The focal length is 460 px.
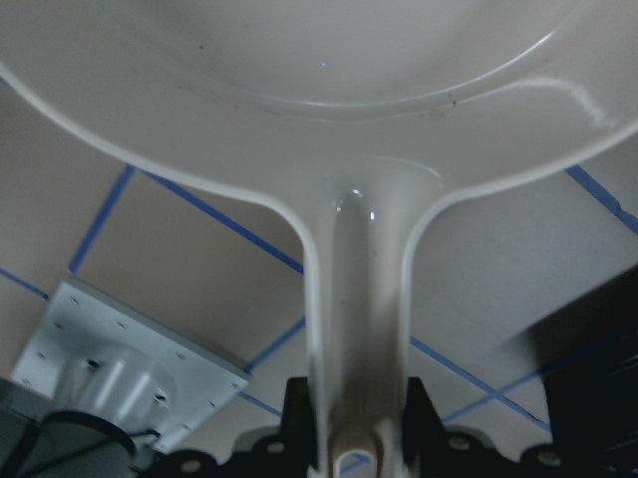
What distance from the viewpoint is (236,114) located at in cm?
17.3

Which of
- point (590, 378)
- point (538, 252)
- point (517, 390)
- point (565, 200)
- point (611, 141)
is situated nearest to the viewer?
point (611, 141)

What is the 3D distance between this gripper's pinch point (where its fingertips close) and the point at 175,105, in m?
0.123

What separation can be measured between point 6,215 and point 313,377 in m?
0.461

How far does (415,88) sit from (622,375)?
0.412 metres

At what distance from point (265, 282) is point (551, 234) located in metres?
0.278

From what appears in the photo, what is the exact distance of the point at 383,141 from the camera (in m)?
0.166

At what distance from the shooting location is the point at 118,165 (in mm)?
422

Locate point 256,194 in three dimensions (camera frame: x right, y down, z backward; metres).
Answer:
(-0.020, -0.014, -0.143)

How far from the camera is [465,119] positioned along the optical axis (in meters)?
0.166

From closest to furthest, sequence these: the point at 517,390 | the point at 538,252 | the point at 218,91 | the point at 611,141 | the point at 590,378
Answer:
the point at 611,141 < the point at 218,91 < the point at 538,252 < the point at 590,378 < the point at 517,390

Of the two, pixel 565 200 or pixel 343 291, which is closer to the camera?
pixel 343 291

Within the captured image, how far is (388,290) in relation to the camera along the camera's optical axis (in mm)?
146

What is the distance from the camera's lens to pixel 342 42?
180 mm

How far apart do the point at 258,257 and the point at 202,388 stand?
9.06 inches

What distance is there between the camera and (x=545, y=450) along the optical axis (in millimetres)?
107

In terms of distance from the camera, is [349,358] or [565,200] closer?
[349,358]

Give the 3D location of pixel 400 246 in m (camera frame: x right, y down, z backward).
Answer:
(0.025, 0.002, -0.145)

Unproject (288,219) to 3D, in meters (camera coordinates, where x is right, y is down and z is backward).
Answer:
(-0.010, -0.007, -0.144)

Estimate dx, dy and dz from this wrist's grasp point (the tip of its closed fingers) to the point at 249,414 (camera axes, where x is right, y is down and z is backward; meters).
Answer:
(-0.109, 0.182, -0.474)

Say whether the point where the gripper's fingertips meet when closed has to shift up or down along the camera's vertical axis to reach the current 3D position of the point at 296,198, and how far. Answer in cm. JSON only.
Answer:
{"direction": "up", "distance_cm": 7.1}

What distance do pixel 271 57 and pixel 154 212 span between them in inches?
12.08

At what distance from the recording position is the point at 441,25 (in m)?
0.175

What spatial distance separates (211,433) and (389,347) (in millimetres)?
609

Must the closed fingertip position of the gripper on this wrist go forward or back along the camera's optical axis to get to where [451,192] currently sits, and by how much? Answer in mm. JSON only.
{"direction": "back", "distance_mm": 19}

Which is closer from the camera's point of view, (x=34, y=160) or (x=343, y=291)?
(x=343, y=291)

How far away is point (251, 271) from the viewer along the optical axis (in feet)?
1.572
